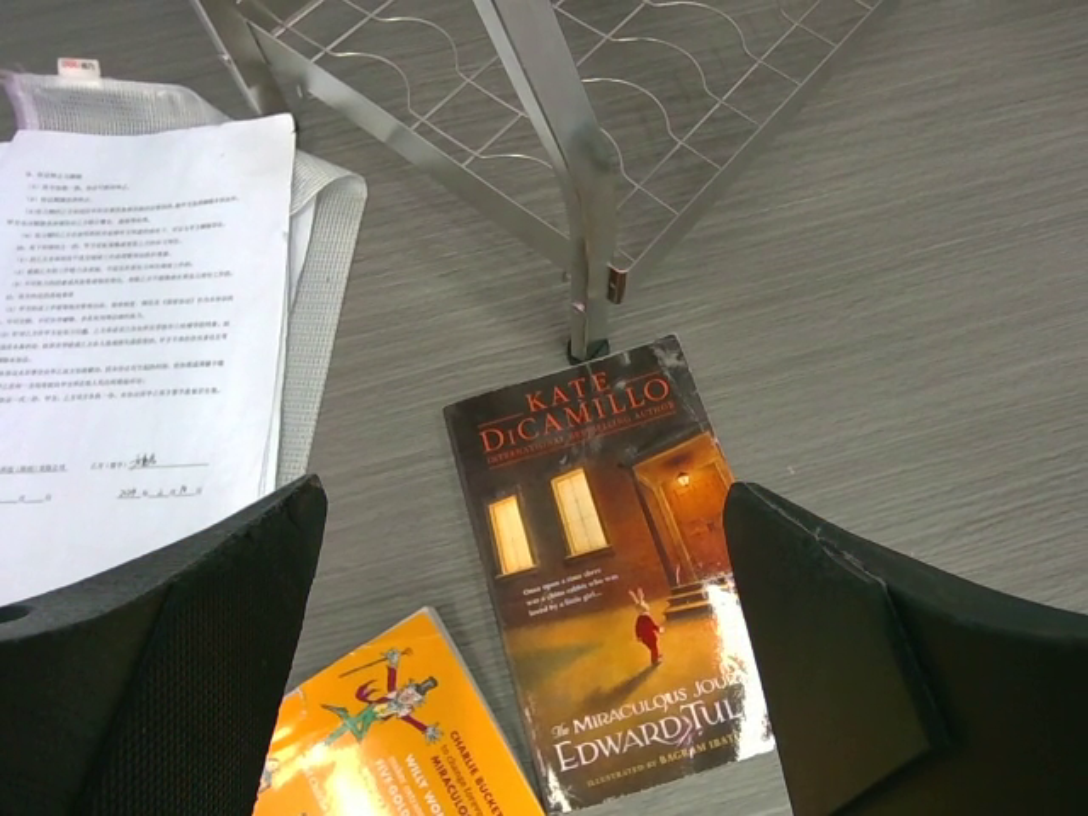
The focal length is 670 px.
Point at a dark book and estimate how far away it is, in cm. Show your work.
Position in the image: (595, 471)
Edges: (568, 370), (674, 778)
Size in pixels = √((674 - 568)² + (778 - 370)²) = 422 px
Actual size ≈ 19.4 cm
Depth = focal length · actual size / size in pixels = 670 · 19.4 / 422 = 30.8 cm
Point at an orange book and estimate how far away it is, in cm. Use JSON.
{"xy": [386, 735], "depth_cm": 29.1}
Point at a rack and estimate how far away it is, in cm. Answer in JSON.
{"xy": [590, 123], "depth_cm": 22.1}
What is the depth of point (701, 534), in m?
0.32
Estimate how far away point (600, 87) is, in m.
0.40
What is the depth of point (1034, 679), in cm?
6.0
